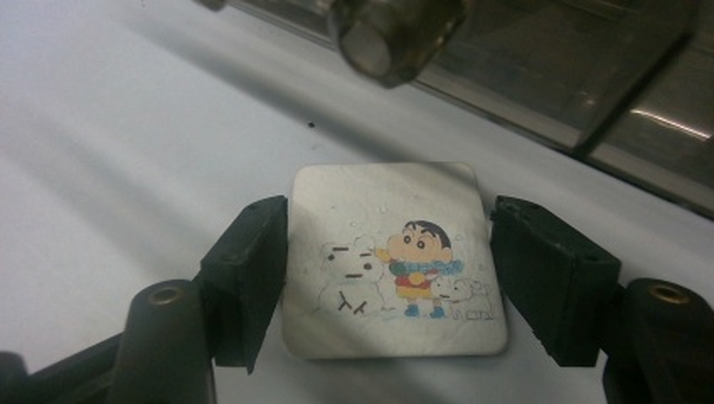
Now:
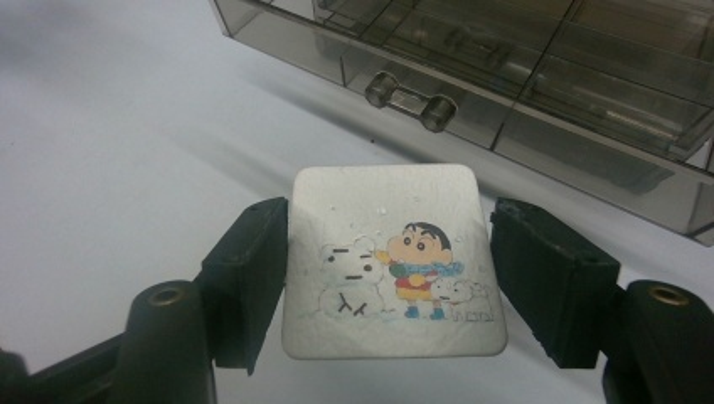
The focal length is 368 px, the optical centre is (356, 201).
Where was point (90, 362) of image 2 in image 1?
on the gripper
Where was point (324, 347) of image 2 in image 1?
moved
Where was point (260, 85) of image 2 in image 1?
[141, 29]
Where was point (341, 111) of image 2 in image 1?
[264, 73]
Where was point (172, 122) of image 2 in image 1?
out of view
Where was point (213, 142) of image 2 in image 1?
[35, 121]
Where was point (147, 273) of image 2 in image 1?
out of view
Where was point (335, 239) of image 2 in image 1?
moved
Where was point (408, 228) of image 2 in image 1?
moved
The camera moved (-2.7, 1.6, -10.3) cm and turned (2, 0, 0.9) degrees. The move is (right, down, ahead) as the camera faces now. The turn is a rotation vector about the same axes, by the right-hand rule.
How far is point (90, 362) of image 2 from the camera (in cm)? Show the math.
In image 1: it moves with the camera, so can't triangulate
Depth by eye ~ 5.6 cm
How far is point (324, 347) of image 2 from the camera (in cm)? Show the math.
In image 1: it moved, so can't triangulate
Depth by eye ~ 7.9 cm
